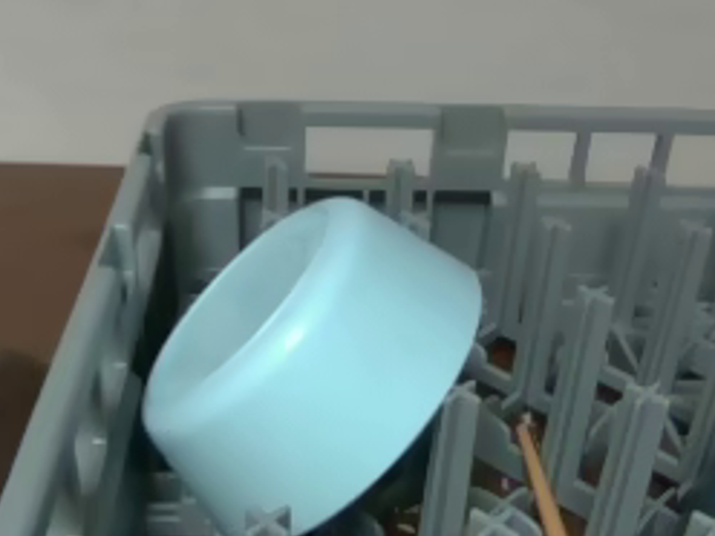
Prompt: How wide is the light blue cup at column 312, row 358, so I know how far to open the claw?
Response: 3.9 in

